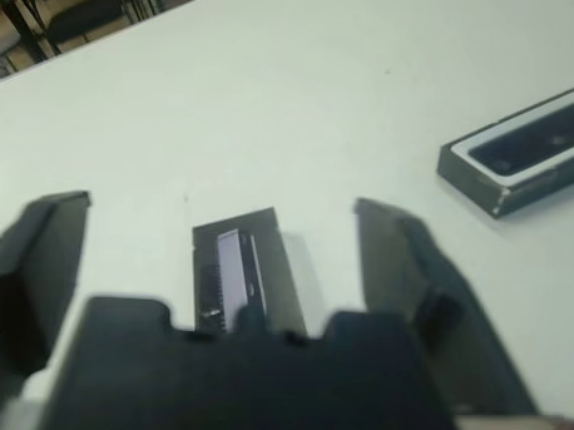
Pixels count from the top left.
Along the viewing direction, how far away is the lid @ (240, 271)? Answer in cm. The distance between the lens and the lid @ (240, 271) is 19.0 cm.
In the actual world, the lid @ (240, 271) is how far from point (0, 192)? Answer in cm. The estimated distance from point (0, 192) to the lid @ (240, 271) is 30.2 cm.
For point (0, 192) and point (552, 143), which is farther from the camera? Out of point (0, 192) and point (552, 143), the one further from the camera is point (0, 192).
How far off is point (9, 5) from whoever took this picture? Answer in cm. From the lens, point (9, 5) is about 167.1 cm away.
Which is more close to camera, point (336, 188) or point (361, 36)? Point (336, 188) and point (361, 36) differ in depth, and the closer of them is point (336, 188).
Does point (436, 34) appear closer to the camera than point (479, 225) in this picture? No
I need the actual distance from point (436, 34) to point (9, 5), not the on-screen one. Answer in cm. Measured point to point, point (436, 34) and point (9, 5) are 216.9 cm apart.
